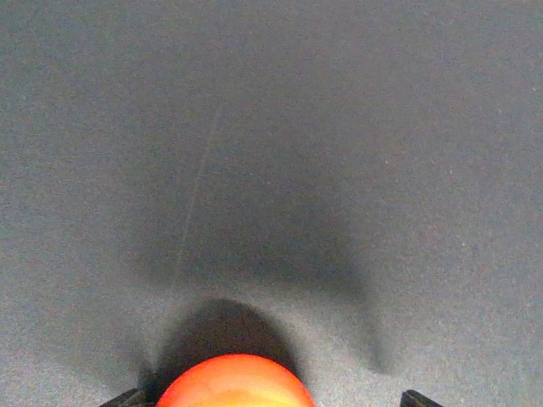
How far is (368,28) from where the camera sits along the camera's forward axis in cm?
11.1

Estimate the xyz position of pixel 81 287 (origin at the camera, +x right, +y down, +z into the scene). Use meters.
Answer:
(-0.056, 0.024, 0.107)

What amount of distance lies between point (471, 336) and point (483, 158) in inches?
2.27

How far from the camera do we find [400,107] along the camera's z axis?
0.113 meters

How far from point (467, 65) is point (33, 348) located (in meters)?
0.156

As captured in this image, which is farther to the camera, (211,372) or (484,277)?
(484,277)

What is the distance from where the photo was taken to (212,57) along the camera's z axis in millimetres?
107

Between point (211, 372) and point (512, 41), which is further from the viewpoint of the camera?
point (512, 41)

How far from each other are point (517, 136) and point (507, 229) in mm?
30

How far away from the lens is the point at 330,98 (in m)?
0.111

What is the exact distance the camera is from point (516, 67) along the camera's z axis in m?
0.116

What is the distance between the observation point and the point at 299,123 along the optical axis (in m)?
0.110

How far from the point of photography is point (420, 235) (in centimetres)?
11.6

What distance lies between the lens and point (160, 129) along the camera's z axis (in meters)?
0.107

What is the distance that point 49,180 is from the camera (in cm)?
10.5

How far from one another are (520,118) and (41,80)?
0.476 feet

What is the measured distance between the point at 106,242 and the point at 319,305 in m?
0.066

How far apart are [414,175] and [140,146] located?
8.3 centimetres

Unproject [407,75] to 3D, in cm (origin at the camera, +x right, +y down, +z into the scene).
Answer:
(4.2, -3.9, 11.2)

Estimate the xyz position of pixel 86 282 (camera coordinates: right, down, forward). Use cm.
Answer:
(-5.4, 2.3, 10.7)
